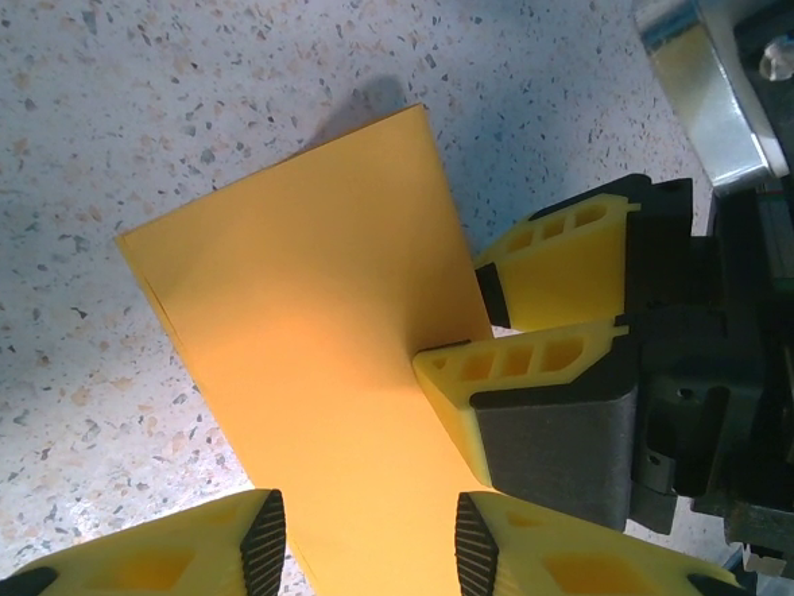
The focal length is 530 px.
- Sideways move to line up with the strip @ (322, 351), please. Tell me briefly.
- 0.6 in left, more or less.
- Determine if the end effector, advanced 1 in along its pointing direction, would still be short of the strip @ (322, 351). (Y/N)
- Y
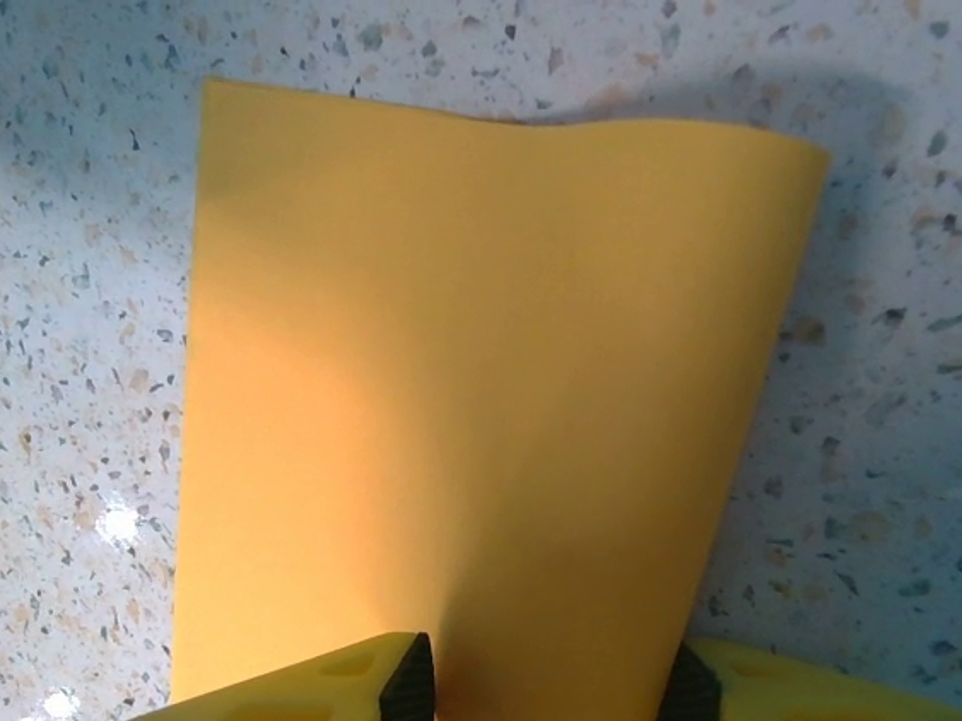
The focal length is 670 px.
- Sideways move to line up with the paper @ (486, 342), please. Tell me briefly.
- 0.3 in left, more or less.
